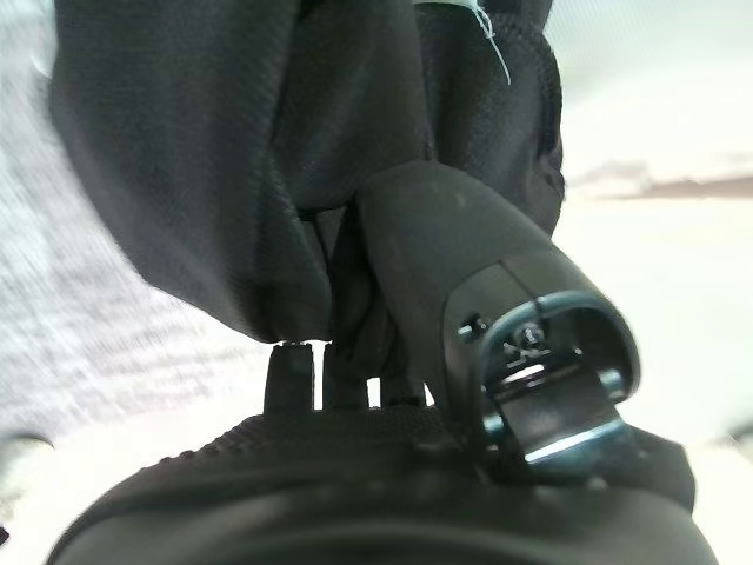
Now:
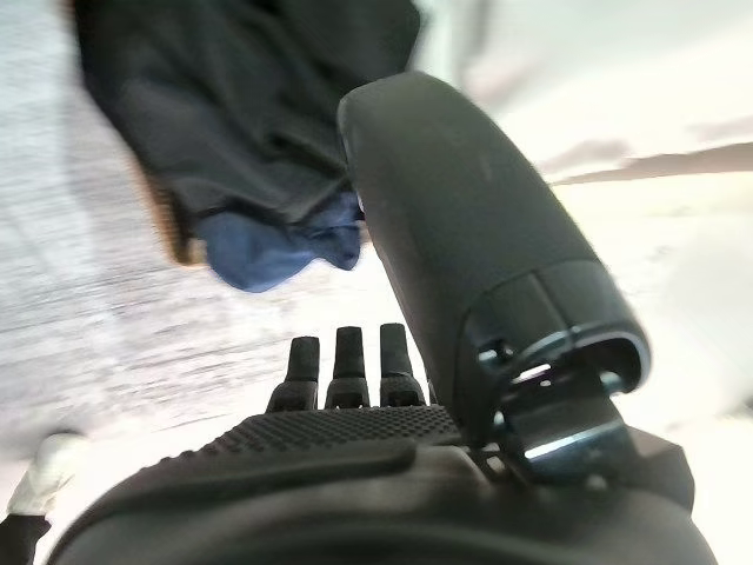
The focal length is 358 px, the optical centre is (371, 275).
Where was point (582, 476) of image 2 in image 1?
on the gripper
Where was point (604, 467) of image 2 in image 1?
on the gripper
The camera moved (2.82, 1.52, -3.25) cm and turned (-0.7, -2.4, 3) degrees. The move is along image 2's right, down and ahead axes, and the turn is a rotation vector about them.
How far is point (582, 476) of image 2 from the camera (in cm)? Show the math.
Same point in image 1: it moves with the camera, so can't triangulate
Depth: about 5.0 cm
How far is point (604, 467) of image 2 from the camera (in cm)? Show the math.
Same point in image 1: it moves with the camera, so can't triangulate
Depth: about 5.0 cm
